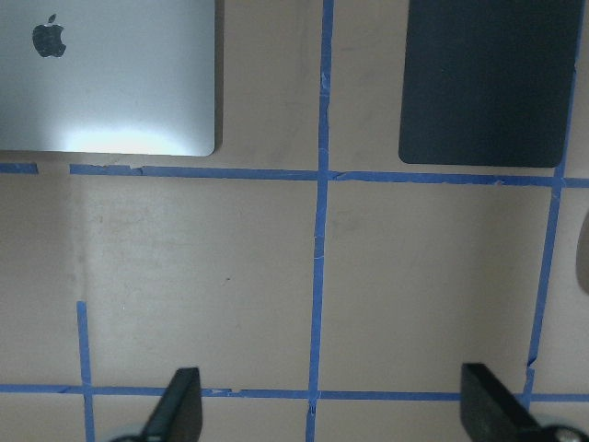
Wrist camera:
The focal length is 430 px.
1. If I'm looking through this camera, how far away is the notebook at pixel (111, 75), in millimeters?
399
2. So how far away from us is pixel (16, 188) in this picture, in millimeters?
424
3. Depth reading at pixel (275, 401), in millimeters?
470
